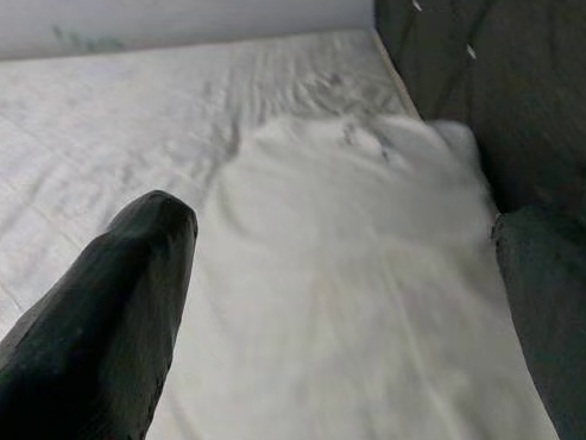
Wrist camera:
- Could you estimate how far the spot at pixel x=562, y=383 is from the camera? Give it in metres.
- Roughly 0.079 m.
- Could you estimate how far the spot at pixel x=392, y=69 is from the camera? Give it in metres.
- Roughly 0.944 m.
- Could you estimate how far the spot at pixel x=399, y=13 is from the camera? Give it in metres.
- Roughly 0.872 m.
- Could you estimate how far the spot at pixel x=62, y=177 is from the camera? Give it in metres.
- Roughly 0.780 m.
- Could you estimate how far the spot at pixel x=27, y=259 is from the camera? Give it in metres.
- Roughly 0.633 m.
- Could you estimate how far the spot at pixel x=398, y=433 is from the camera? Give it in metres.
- Roughly 0.253 m.
